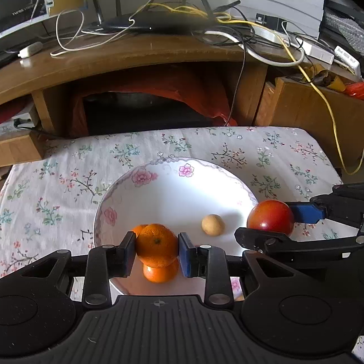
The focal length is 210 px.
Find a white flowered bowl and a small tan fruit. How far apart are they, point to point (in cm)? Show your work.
White flowered bowl: pixel (179, 170), depth ≈ 25.5 cm
Small tan fruit: pixel (212, 224), depth ≈ 20.8 cm
Offset across the image ≈ 6.6 cm
Depth offset = 25.5 - 20.8 = 4.7 cm
Distance = √(offset across the image² + depth offset²) = √(6.6² + 4.7²) = 8.1 cm
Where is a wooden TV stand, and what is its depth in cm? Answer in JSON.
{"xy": [131, 64], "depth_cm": 24.6}
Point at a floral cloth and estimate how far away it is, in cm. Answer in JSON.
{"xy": [53, 179], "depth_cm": 27.8}
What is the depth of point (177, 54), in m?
0.25
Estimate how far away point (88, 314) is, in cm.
5.2
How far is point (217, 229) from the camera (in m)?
0.21
